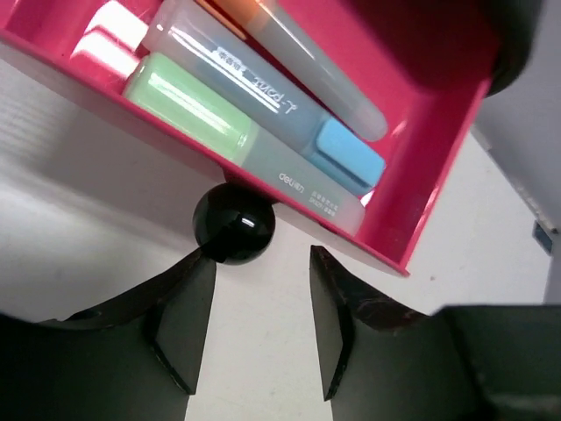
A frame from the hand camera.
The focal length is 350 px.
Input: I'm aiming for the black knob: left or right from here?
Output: left
